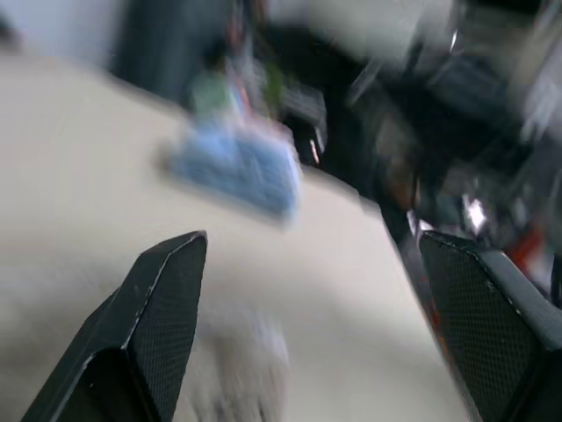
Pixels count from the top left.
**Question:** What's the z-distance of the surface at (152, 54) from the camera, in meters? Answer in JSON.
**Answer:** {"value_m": 0.901}

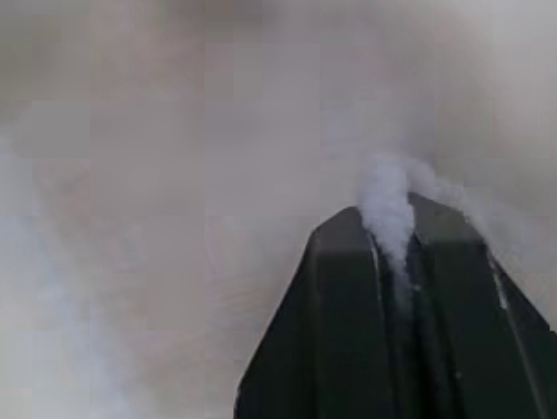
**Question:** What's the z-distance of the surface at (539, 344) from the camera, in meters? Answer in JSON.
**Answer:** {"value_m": 0.065}

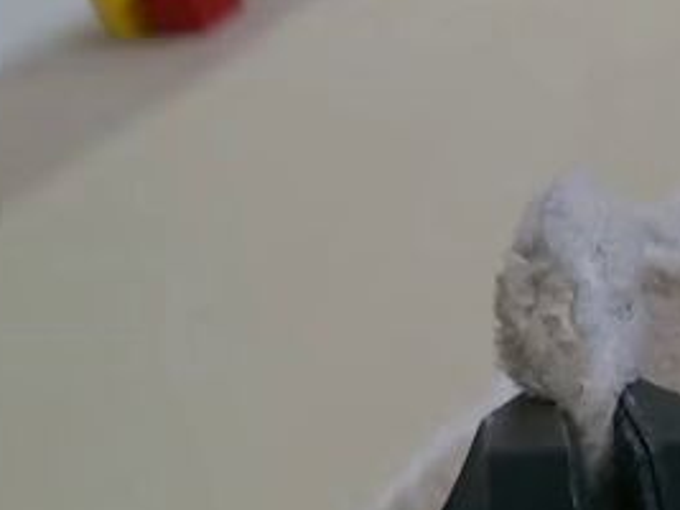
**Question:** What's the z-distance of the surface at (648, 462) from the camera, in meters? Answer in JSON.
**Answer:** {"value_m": 0.072}

